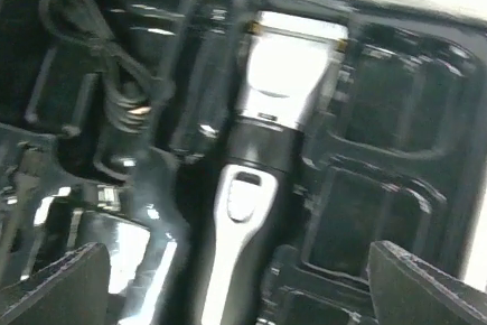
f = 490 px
- With columns numbered from the left edge, is the column shift that would bring the black moulded tray near (401, 126) to the centre negative or positive?
- negative
- If the black moulded tray near (401, 126) gets towed away from the middle of the image, which side goes last, left or right?
- left
